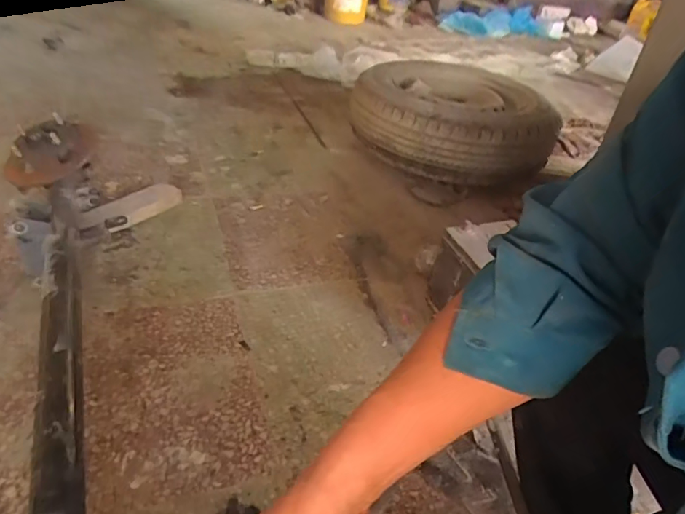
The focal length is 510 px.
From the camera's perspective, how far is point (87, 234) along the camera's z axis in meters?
1.007

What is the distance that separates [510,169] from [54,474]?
1233mm

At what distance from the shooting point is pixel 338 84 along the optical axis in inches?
84.78

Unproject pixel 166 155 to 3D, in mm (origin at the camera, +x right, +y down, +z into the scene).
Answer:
(-537, -309, 1548)

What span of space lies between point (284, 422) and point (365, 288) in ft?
1.175

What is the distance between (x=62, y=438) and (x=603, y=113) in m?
2.392

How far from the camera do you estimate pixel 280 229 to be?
1.251 meters

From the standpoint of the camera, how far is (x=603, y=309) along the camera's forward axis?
33.9 centimetres

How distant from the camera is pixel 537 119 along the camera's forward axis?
134.3cm

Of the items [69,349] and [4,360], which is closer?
[69,349]

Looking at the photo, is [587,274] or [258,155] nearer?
[587,274]

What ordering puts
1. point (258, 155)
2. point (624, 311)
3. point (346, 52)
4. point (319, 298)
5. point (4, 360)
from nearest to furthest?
point (624, 311) < point (4, 360) < point (319, 298) < point (258, 155) < point (346, 52)

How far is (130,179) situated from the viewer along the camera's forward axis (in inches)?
54.92

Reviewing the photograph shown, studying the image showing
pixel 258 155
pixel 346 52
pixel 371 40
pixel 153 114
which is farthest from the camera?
pixel 371 40

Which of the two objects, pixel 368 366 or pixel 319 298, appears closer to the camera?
pixel 368 366

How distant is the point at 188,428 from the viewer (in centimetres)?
77.2

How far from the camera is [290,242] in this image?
1192 mm

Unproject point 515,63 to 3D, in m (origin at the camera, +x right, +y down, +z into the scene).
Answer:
(0.879, -0.980, 2.576)

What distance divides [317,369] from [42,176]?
2.537 feet

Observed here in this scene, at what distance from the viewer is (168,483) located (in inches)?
27.35

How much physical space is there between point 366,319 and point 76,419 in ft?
1.747

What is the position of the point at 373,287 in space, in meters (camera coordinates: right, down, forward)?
(0.066, 0.064, 1.073)

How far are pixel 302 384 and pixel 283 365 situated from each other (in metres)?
0.052
